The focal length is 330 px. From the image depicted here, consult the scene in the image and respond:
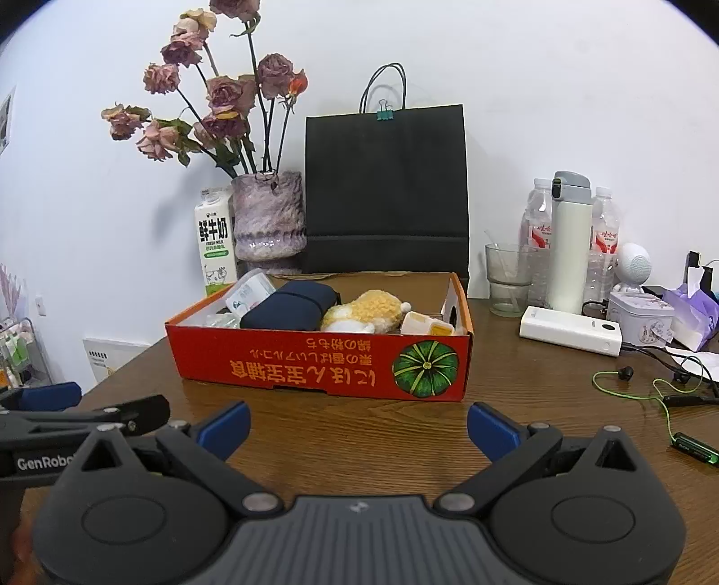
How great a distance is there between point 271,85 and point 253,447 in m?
0.457

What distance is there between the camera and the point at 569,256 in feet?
1.331

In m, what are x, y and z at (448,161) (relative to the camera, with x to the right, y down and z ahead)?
(0.124, -0.230, 0.421)

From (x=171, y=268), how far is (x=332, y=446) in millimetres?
690

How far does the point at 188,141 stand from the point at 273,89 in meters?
0.173

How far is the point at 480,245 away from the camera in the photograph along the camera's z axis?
57.0 cm

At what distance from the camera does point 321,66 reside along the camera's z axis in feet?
1.613

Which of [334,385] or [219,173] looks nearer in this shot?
[334,385]

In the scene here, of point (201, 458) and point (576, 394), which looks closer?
point (201, 458)

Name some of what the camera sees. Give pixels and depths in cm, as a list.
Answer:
- small cream carton [425, 324]: 34.1 cm
- white flask [569, 243]: 40.0 cm
- yellow plush toy [364, 311]: 37.0 cm
- white round tub [250, 290]: 39.0 cm
- navy pouch [292, 304]: 34.9 cm
- power bank [571, 331]: 37.2 cm

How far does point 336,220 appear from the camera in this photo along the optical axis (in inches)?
19.67

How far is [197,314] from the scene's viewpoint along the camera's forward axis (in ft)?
1.272

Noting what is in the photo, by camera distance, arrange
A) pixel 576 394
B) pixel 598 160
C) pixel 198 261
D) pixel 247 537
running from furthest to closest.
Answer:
pixel 198 261 > pixel 598 160 > pixel 576 394 > pixel 247 537

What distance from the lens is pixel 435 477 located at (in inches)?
8.59

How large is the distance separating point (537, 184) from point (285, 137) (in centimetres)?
47.0

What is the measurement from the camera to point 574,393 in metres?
0.289

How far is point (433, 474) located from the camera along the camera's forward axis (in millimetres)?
220

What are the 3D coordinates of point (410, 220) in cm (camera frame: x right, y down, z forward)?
(7.4, -15.2, 47.3)
